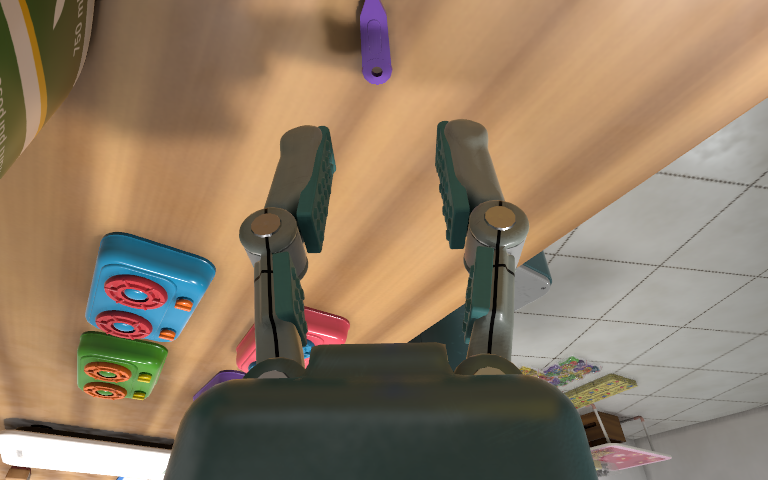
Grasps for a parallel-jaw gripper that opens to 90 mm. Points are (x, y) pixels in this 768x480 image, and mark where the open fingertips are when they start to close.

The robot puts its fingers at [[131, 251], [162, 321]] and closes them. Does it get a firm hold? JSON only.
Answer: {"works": false, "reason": "too_narrow"}

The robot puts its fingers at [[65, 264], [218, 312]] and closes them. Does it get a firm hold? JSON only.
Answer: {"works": true}

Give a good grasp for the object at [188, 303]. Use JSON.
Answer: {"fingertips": [[74, 269], [212, 308]]}

